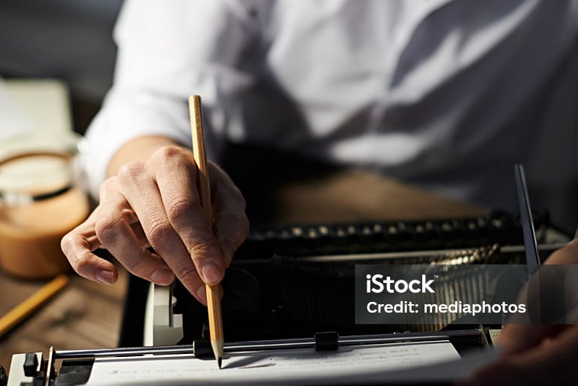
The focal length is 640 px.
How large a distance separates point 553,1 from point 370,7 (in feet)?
1.03

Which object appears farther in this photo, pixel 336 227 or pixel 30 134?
pixel 30 134

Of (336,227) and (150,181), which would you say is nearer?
(150,181)

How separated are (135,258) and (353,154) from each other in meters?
0.70

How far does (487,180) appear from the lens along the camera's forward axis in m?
1.33

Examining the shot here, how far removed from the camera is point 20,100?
1.30 metres

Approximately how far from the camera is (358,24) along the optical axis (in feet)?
3.73

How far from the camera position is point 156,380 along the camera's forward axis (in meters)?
0.51

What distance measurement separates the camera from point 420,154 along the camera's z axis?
125cm

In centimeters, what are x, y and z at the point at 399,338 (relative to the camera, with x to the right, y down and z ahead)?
(10, 13, 57)

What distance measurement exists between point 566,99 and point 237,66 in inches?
47.6

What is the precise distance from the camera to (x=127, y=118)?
0.91 metres

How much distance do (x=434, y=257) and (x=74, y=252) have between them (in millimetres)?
377

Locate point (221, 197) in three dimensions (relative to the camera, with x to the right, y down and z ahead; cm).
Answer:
(-7, 0, 67)

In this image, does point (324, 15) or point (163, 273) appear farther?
point (324, 15)

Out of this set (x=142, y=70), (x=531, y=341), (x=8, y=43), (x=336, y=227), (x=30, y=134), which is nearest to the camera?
(x=531, y=341)

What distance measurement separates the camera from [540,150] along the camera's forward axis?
2.08 m

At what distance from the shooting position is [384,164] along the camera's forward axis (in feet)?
4.14

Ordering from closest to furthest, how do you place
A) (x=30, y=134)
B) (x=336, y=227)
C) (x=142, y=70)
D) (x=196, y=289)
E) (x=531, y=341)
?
(x=531, y=341)
(x=196, y=289)
(x=336, y=227)
(x=142, y=70)
(x=30, y=134)

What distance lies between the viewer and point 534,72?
121cm

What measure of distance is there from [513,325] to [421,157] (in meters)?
0.79

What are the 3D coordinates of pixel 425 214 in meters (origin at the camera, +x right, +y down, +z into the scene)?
(0.21, 0.03, 0.99)

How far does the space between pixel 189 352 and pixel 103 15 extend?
1.70 metres
